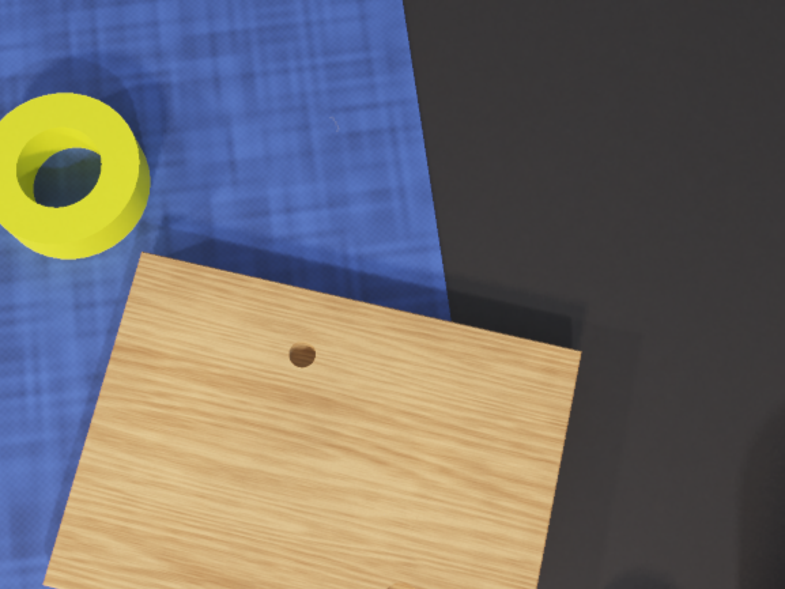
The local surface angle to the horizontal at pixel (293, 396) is 0 degrees.
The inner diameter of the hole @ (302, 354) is 0.01 m.
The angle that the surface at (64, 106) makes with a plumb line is 90 degrees.
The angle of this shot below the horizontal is 75 degrees.
